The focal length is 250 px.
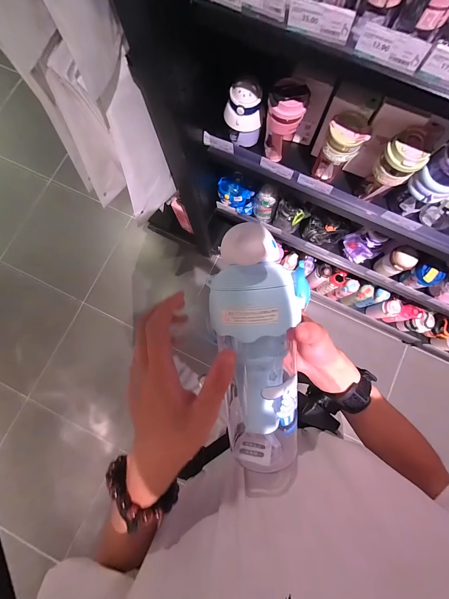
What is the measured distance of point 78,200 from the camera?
1887mm

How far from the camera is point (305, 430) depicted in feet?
1.24

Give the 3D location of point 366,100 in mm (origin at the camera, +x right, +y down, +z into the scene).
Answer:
(316, -443, 558)

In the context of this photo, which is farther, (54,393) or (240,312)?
(54,393)

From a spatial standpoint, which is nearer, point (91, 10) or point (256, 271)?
point (256, 271)

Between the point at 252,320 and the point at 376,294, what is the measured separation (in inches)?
45.78

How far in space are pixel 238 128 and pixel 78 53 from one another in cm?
37.5

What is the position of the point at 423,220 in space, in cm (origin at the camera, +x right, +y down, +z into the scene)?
(53.5, -21.1, 67.5)

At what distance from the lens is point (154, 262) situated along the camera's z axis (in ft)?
5.17

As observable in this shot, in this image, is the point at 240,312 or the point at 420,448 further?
the point at 420,448

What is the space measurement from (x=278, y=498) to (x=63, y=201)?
85.98 inches

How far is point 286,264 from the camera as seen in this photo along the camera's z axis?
1189 millimetres

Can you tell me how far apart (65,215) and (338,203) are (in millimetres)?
1944

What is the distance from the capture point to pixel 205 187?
94.0 cm

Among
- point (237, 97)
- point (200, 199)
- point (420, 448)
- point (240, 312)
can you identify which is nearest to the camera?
point (240, 312)

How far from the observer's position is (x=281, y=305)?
0.20 meters

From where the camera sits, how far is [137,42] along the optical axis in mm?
450

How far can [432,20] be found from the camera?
0.33 metres

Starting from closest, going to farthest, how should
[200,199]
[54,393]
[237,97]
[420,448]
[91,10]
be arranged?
[420,448]
[91,10]
[237,97]
[200,199]
[54,393]

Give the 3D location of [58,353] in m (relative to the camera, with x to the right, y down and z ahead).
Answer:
(-0.934, 0.302, 1.411)

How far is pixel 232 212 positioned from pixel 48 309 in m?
1.25

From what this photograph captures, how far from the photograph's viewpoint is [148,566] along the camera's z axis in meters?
0.25

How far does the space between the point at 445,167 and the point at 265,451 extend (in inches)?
25.46
